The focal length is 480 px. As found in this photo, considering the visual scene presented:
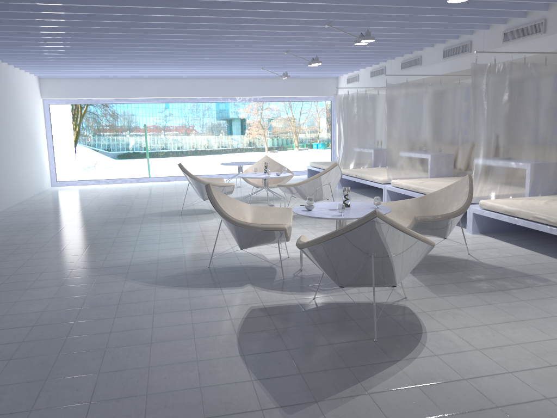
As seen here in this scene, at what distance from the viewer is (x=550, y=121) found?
5.50m

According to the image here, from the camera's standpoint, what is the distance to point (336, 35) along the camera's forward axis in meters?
6.73

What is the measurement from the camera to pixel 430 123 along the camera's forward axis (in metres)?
7.52

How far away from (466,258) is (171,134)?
10.3 m

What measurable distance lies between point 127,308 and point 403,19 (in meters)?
4.64

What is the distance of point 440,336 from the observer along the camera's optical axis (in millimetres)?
2817

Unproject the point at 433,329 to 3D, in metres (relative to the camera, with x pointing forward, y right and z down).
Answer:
(2.92, 0.94, 0.73)

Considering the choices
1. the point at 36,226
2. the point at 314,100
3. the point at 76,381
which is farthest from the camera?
the point at 314,100

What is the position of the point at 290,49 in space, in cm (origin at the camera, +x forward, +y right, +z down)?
(766, 19, -253)

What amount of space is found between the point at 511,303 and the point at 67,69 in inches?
360

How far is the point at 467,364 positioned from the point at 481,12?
15.3ft

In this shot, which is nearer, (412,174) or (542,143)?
(542,143)

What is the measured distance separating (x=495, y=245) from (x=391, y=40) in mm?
3793

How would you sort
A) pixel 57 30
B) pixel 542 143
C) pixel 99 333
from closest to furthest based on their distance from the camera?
pixel 99 333 → pixel 542 143 → pixel 57 30

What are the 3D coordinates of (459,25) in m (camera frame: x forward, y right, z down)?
(6.36, 2.38, -2.41)

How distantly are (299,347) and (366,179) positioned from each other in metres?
5.83

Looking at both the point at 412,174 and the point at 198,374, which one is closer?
the point at 198,374

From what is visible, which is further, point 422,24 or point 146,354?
point 422,24

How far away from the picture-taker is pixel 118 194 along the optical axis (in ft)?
31.5

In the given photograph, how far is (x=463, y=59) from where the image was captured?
23.1 ft

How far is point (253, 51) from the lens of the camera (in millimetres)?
7881

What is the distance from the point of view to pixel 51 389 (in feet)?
7.65

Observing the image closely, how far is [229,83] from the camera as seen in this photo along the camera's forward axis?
38.2 ft
